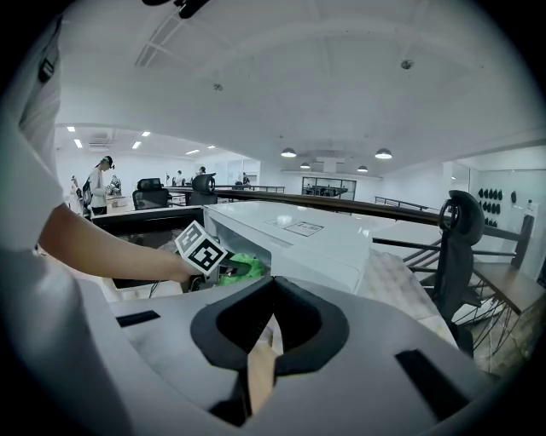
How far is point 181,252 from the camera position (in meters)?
0.209

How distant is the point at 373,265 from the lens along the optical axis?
20.24 inches

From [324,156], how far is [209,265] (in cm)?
690.1

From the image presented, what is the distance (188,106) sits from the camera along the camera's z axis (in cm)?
210.7

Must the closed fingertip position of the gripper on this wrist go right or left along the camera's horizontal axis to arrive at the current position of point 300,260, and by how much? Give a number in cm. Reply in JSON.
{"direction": "right", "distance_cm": 3.4}

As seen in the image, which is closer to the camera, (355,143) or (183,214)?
(183,214)

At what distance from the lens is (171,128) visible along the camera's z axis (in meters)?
2.141

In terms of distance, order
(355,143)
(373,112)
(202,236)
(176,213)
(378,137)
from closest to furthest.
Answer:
(202,236)
(176,213)
(373,112)
(378,137)
(355,143)

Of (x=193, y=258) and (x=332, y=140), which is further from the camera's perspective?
(x=332, y=140)

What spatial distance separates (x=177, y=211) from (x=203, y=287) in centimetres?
22.9

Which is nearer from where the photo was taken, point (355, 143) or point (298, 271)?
point (298, 271)

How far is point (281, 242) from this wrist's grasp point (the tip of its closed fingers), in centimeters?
7.4

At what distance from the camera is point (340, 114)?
2.990 meters

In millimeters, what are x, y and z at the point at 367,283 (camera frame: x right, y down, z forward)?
(358, 269, 402)

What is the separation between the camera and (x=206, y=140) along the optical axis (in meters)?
3.105

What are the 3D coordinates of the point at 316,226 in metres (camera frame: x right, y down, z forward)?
(0.076, 0.024, 0.231)

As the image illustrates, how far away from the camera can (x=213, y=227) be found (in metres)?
0.402

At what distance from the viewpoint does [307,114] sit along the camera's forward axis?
3.333 meters

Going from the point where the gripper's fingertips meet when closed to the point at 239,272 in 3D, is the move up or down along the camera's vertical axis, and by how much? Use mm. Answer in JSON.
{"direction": "down", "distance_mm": 97}

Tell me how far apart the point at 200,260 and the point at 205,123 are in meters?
3.906

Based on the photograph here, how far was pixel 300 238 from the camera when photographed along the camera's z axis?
0.177 metres

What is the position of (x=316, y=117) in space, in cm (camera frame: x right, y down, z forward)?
(129.4, -303.9, 338.8)

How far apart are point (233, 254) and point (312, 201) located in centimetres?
63.7

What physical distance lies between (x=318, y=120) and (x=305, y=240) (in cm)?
475.5

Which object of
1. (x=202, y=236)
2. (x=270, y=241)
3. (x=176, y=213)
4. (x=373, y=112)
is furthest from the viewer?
(x=373, y=112)

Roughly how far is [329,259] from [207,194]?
989 millimetres

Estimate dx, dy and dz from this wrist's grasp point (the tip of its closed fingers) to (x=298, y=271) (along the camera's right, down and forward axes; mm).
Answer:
(31, 6, 19)
